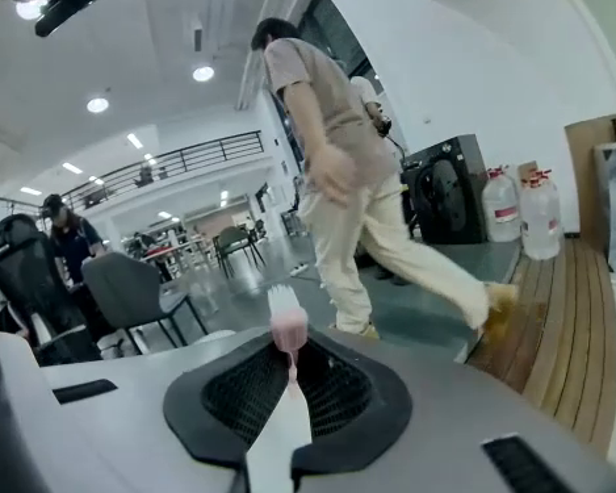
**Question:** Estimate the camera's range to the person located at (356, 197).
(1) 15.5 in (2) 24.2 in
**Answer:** (2)

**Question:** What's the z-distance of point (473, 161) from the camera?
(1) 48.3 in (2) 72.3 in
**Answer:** (1)

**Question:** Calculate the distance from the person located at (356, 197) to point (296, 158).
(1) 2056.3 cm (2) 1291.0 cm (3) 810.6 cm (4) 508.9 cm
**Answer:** (4)

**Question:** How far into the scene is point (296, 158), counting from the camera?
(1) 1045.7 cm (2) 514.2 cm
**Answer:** (2)

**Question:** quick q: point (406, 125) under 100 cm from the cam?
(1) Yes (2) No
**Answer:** (2)

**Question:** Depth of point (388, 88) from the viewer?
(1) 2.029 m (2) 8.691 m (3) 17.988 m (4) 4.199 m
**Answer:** (1)

